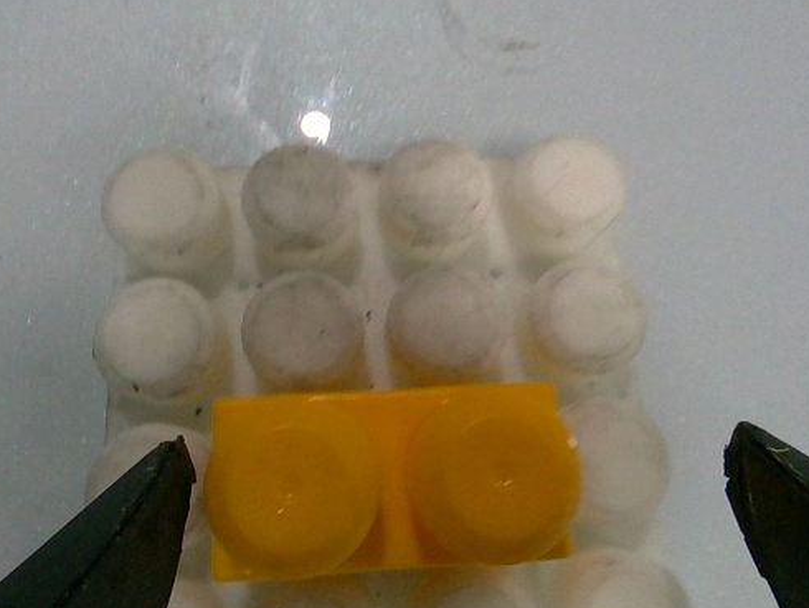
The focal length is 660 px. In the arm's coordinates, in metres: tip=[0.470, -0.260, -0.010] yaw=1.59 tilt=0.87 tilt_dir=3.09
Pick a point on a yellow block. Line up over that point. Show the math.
Yellow block: at (431, 476)
Spot straight below the gripper: (435, 432)
Offset right in the image ≈ 0.000 m
Offset up in the image ≈ -0.006 m
Image right, in the arm's axes = (cos(yaw), sin(yaw)) = (cos(1.59), sin(1.59)) = (-0.019, 1.000)
Image up, in the arm's axes = (-sin(yaw), cos(yaw)) = (-1.000, -0.019)
Move = offset right · image right + offset up · image up = 0.000 · (-0.019, 1.000) + (-0.006) · (-1.000, -0.019) = (0.006, 0.000) m
New position = tip + move = (0.470, -0.260) + (0.006, 0.000) = (0.476, -0.260) m
Distance to move = √(0.006² + 0.000²) = 0.006 m
Lined up to begin with (within 0.02 m)? 0.006 < 0.02, so yes
